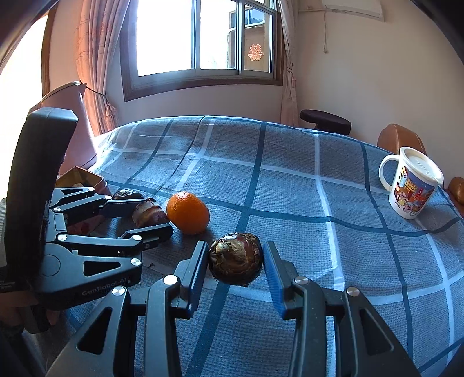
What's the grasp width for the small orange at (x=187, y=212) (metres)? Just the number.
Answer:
0.048
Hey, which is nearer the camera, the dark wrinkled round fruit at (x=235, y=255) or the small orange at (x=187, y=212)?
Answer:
dark wrinkled round fruit
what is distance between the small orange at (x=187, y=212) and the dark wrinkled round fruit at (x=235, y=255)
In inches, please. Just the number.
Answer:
3.0
